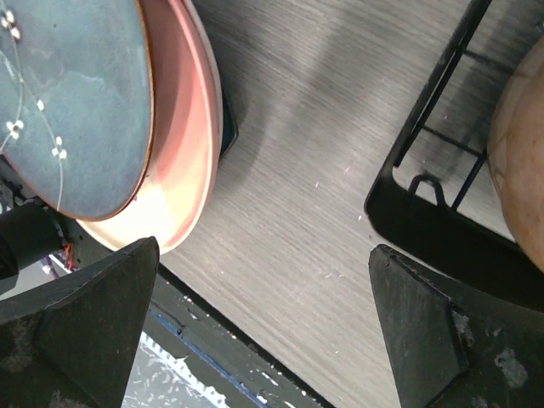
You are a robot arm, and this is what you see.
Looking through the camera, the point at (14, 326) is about 6.7cm away.
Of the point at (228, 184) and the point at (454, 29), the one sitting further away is the point at (228, 184).
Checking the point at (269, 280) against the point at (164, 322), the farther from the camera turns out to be the point at (164, 322).
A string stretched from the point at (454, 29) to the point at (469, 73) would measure 2.2cm.
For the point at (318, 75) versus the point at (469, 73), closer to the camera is the point at (469, 73).
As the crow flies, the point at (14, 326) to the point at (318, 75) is 19.0cm.
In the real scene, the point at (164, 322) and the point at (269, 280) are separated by 16.7cm, point to point.
